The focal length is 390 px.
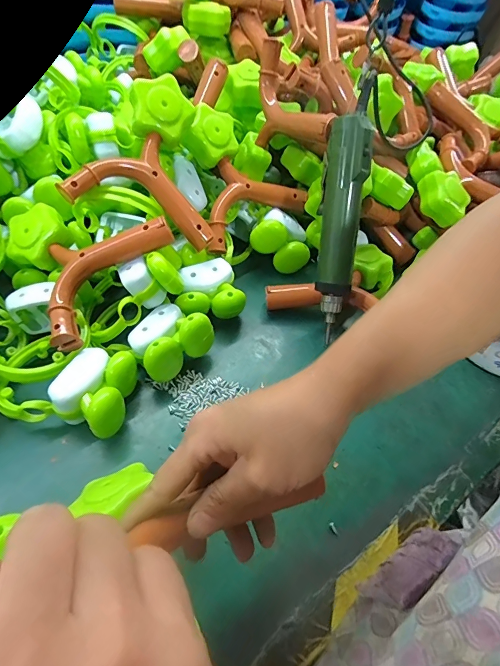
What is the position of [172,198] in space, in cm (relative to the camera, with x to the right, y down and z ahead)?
(-8.5, -14.8, 42.8)

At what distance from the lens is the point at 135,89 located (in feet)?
1.296

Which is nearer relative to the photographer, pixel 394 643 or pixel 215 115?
pixel 394 643

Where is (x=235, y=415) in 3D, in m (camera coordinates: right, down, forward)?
(-0.008, 0.046, 0.216)

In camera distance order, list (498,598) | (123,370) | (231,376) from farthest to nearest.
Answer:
1. (231,376)
2. (123,370)
3. (498,598)

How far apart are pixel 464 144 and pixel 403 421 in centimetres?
47.6

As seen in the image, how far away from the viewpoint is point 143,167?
40.9 centimetres

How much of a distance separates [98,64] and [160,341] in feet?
1.575

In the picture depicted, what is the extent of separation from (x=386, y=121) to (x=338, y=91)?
0.088m

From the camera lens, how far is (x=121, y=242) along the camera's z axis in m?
0.388

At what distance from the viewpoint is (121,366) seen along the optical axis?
1.260 ft

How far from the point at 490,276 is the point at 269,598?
28.2 cm

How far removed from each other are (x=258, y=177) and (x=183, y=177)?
120mm

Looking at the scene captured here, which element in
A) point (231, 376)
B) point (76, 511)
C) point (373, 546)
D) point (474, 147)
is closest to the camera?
point (76, 511)

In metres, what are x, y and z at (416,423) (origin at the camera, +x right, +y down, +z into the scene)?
(0.180, 0.098, 0.422)

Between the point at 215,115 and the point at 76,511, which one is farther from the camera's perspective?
the point at 215,115

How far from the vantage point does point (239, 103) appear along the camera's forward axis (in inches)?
21.56

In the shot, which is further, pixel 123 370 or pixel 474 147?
pixel 474 147

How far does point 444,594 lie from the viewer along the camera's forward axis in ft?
0.617

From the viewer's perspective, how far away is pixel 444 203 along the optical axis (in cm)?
49.2

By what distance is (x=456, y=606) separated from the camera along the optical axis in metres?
0.179

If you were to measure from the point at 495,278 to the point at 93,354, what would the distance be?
0.339 metres

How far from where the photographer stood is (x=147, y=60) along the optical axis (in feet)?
1.773
